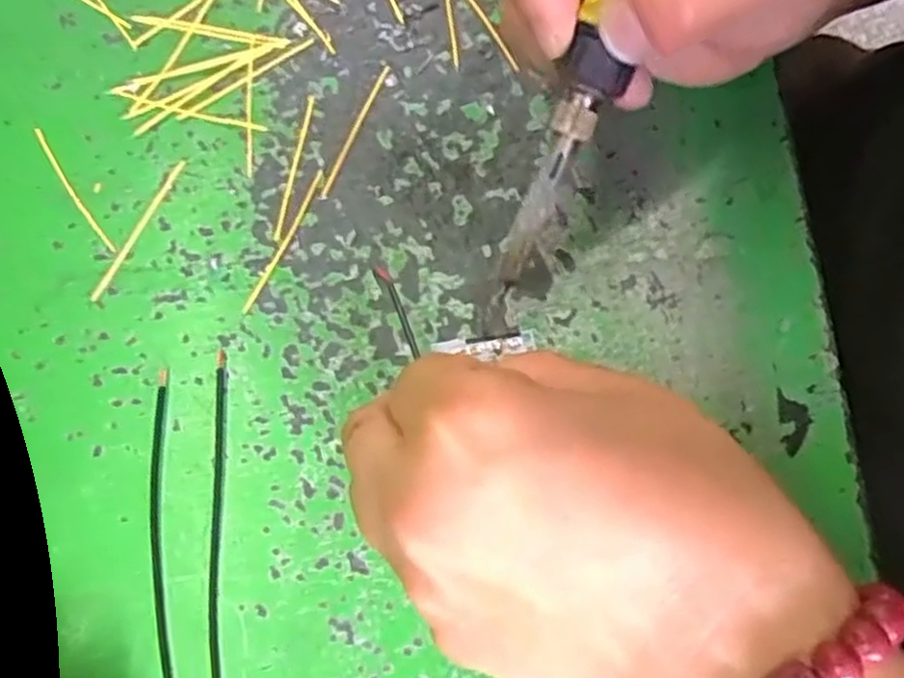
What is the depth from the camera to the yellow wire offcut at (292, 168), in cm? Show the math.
Opposite edges: (313, 94), (274, 241)
Real span across the view ~ 5.0 cm
Span in the image = sqrt((313 - 274)**2 + (241 - 94)**2) = 152 px
Focal length ~ 770 px
Depth = focal length * real span / span in the image = 770 * 5.0 / 152 = 25.3 cm
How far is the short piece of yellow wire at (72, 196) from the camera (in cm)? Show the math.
Opposite edges: (33, 129), (112, 254)
Real span across the view ~ 4.8 cm
Span in the image = sqrt((112 - 33)**2 + (254 - 129)**2) = 148 px
Depth = focal length * real span / span in the image = 770 * 4.8 / 148 = 25.0 cm
